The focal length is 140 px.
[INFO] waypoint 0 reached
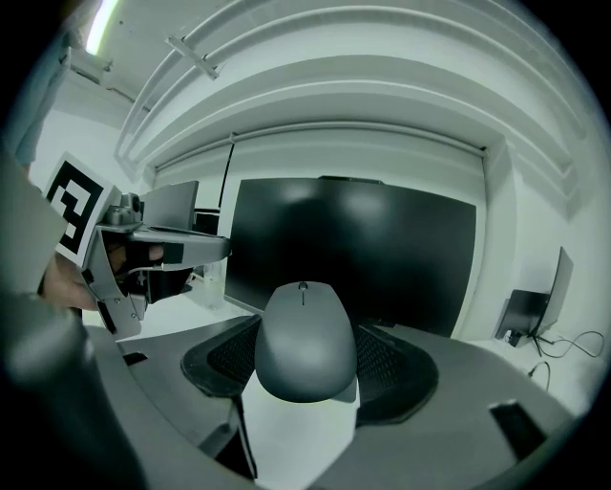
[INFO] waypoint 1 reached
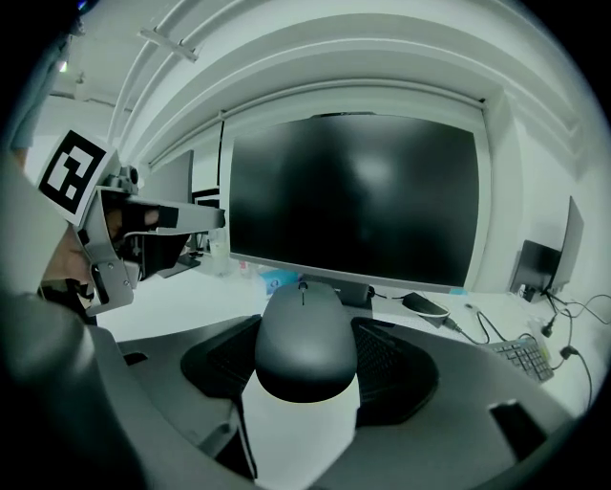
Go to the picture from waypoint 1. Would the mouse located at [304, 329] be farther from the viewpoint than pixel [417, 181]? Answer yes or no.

no

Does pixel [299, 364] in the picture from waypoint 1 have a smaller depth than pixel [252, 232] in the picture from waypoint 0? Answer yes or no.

yes

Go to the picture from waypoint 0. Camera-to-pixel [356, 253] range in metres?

0.245

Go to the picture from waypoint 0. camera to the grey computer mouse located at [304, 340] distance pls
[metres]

0.067

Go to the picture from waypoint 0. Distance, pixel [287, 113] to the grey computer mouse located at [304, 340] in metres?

1.011

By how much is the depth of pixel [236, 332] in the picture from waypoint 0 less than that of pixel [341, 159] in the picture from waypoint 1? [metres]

0.164

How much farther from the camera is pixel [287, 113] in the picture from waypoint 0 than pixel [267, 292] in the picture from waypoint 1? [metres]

0.297

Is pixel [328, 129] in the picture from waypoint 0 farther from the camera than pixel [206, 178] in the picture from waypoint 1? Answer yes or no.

no

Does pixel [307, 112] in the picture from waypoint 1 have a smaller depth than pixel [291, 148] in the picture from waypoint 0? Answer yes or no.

yes

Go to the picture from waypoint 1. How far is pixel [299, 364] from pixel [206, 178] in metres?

1.307

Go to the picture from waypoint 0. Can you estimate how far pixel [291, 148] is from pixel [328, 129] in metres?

0.244

